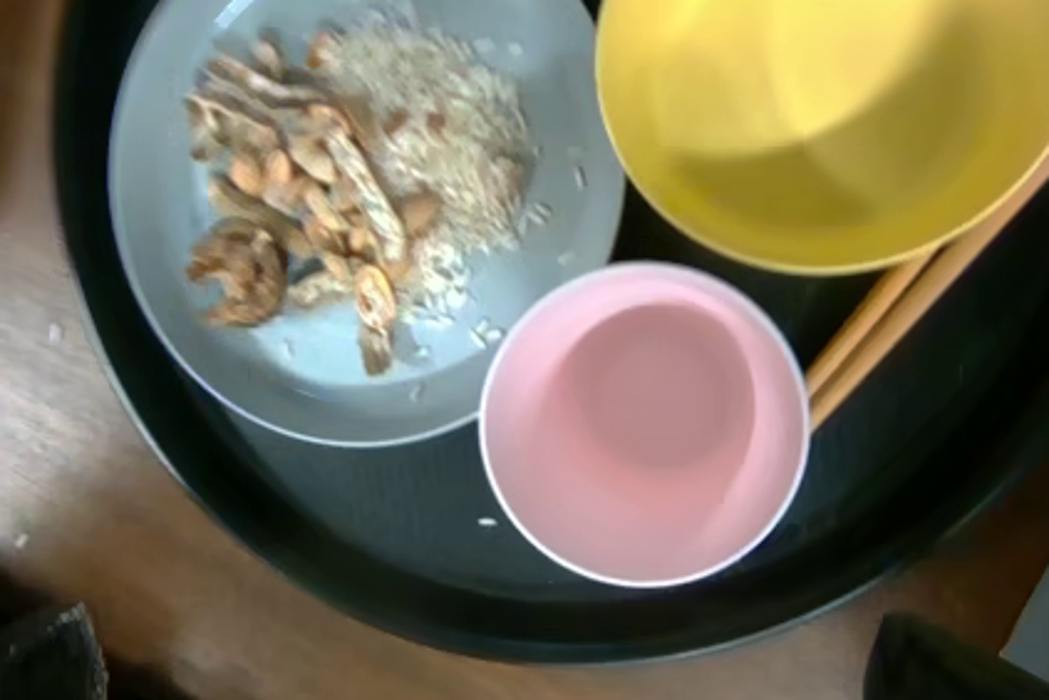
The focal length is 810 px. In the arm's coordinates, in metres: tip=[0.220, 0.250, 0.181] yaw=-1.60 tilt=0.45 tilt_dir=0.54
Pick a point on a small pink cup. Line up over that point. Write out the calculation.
Small pink cup: pixel (643, 408)
Spot straight below the gripper: (620, 431)
Offset right in the picture ≈ 0.008 m
Offset up in the picture ≈ 0.008 m
Picture right, in the arm's axes = (cos(yaw), sin(yaw)) = (cos(-1.60), sin(-1.60)) = (-0.029, -1.000)
Picture up, in the arm's axes = (-sin(yaw), cos(yaw)) = (1.000, -0.029)
Move = offset right × picture right + offset up × picture up = 0.008 × (-0.029, -1.000) + 0.008 × (1.000, -0.029) = (0.008, -0.008) m
Goal = tip + move = (0.220, 0.250) + (0.008, -0.008) = (0.228, 0.242) m
Length of the move = √(0.008² + (-0.008)²) = 0.011 m
Lined up already (within 0.02 m)? 0.011 < 0.02, so yes
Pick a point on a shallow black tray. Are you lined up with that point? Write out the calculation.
Shallow black tray: pixel (355, 517)
Spot straight below the gripper: (620, 431)
Offset right in the picture ≈ -0.097 m
Offset up in the picture ≈ -0.037 m
Picture right, in the arm's axes = (cos(yaw), sin(yaw)) = (cos(-1.60), sin(-1.60)) = (-0.029, -1.000)
Picture up, in the arm's axes = (-sin(yaw), cos(yaw)) = (1.000, -0.029)
Move = offset right × picture right + offset up × picture up = -0.097 × (-0.029, -1.000) + (-0.037) × (1.000, -0.029) = (-0.034, 0.098) m
Goal = tip + move = (0.220, 0.250) + (-0.034, 0.098) = (0.186, 0.348) m
Length of the move = √((-0.034)² + 0.098²) = 0.104 m
Lined up (within 0.02 m)? 0.104 ≥ 0.02, so no
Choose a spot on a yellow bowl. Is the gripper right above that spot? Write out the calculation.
Yellow bowl: pixel (846, 45)
Spot straight below the gripper: (620, 431)
Offset right in the picture ≈ 0.067 m
Offset up in the picture ≈ 0.122 m
Picture right, in the arm's axes = (cos(yaw), sin(yaw)) = (cos(-1.60), sin(-1.60)) = (-0.029, -1.000)
Picture up, in the arm's axes = (-sin(yaw), cos(yaw)) = (1.000, -0.029)
Move = offset right × picture right + offset up × picture up = 0.067 × (-0.029, -1.000) + 0.122 × (1.000, -0.029) = (0.120, -0.071) m
Goal = tip + move = (0.220, 0.250) + (0.120, -0.071) = (0.340, 0.179) m
Length of the move = √(0.120² + (-0.071)²) = 0.139 m
Lined up (within 0.02 m)? 0.139 ≥ 0.02, so no
